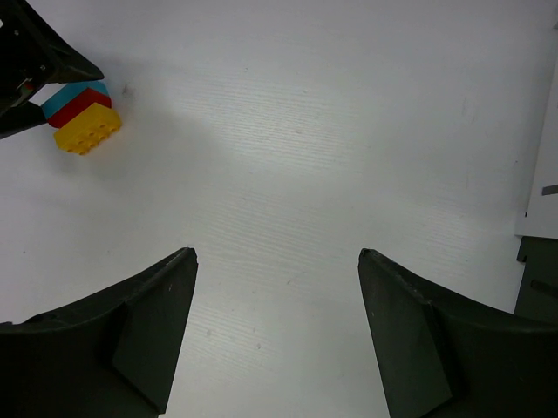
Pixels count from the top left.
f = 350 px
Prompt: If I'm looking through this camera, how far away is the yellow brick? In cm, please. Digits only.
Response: 35.3

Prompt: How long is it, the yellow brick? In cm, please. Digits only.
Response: 6.8

